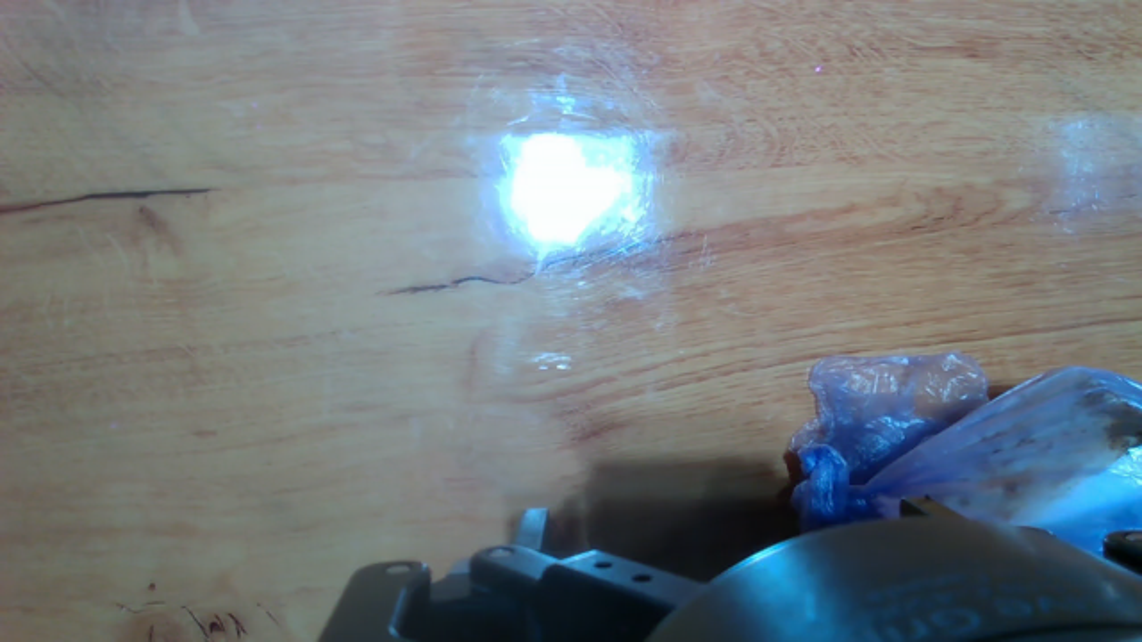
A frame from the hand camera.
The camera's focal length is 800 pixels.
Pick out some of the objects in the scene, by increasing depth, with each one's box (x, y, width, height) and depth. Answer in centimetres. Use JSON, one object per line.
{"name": "blue plastic bag", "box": [792, 367, 350, 186], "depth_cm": 30.7}
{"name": "blue plastic bag", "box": [790, 353, 199, 130], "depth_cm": 41.2}

